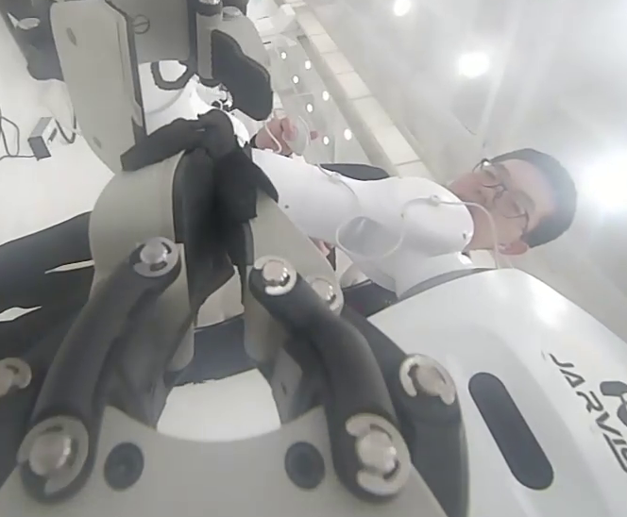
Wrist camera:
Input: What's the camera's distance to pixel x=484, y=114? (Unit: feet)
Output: about 16.1 feet
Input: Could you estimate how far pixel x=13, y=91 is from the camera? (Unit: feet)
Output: about 5.5 feet
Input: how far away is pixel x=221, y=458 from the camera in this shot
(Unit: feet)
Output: about 0.2 feet
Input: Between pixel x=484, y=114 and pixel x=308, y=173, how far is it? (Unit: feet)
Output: about 16.4 feet
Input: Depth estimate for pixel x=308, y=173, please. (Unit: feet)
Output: about 1.7 feet
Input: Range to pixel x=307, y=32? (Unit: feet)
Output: about 19.9 feet
